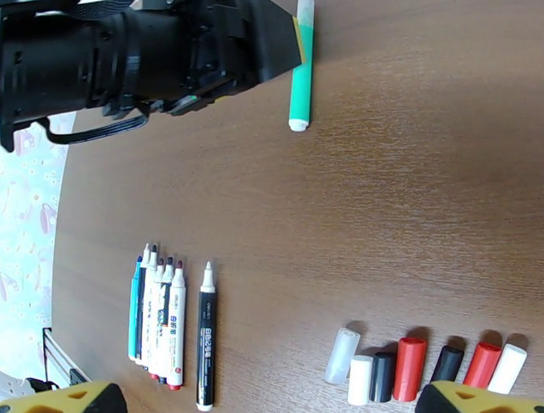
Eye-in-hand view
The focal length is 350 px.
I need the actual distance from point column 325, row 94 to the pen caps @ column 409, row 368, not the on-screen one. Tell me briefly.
20.4 cm or so.
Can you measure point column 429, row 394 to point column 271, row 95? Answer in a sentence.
I get 26.7 cm.
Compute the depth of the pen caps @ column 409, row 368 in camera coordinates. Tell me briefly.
About 17.8 cm.
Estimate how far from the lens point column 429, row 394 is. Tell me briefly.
About 8.0 cm from the camera.
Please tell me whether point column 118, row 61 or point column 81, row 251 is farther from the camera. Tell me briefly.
point column 81, row 251
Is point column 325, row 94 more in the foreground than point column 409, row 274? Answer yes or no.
no
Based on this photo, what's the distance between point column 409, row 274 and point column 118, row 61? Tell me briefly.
~20.3 cm
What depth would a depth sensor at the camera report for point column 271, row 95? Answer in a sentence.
The camera is 29.7 cm from point column 271, row 95.
